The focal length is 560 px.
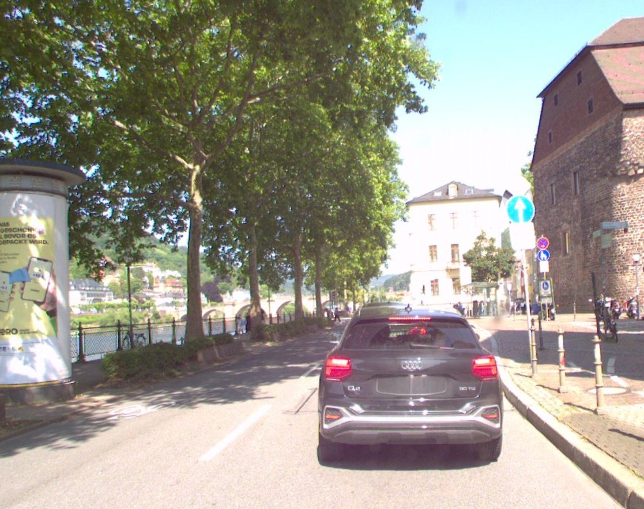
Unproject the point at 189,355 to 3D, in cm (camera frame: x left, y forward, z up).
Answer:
(395, 1752, -312)

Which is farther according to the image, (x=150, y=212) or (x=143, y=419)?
(x=150, y=212)

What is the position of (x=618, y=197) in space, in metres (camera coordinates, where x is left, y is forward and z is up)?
(-21.17, 37.97, 4.00)

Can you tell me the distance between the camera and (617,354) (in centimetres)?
1139

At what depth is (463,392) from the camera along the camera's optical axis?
16.1 feet

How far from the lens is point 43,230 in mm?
10896

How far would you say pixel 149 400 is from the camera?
10.5 m

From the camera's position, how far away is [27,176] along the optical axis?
10.8 metres

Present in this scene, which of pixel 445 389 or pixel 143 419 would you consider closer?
pixel 445 389

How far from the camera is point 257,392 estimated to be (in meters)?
10.0

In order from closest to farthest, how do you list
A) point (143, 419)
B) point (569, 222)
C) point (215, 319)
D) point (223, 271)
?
point (143, 419) → point (215, 319) → point (223, 271) → point (569, 222)

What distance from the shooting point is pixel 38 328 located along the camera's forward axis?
10.7m

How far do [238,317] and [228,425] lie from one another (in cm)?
2894

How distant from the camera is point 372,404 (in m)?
4.91

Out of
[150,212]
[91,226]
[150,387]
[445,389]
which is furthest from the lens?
[150,212]

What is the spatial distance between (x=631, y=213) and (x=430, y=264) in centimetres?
3225

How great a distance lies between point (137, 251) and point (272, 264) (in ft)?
86.4

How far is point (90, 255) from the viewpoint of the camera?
21.6 meters

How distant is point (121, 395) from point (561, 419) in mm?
8625

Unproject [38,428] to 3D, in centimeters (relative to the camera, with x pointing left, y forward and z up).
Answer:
(416, 868, -258)

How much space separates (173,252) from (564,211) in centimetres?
3287

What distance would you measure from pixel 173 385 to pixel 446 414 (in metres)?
9.21

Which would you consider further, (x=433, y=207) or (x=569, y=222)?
(x=433, y=207)
